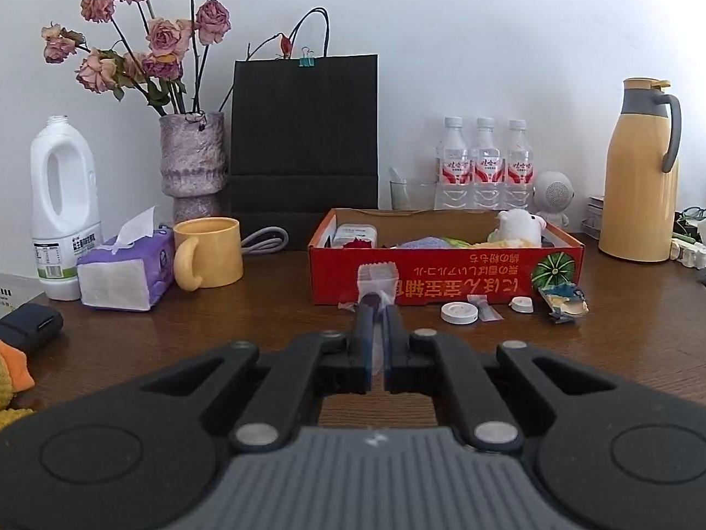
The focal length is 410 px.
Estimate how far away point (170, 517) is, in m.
0.037
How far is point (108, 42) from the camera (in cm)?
72.0
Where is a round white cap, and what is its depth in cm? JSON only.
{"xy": [458, 314], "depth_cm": 43.0}
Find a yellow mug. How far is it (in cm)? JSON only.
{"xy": [209, 252], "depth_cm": 50.2}
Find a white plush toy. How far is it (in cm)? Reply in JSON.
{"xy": [520, 224], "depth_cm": 51.4}
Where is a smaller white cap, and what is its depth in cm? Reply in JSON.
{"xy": [520, 304], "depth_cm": 44.8}
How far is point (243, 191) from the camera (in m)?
0.681
